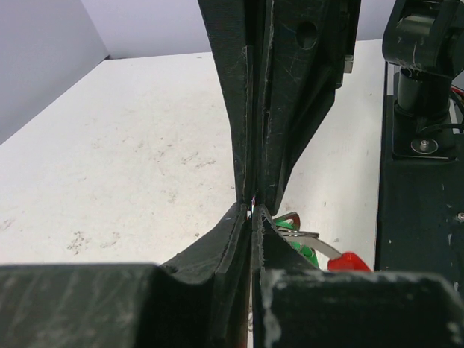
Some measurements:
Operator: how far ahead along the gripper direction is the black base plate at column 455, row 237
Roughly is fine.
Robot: 0.07 m
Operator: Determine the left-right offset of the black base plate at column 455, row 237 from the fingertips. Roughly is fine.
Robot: Right: 0.19 m
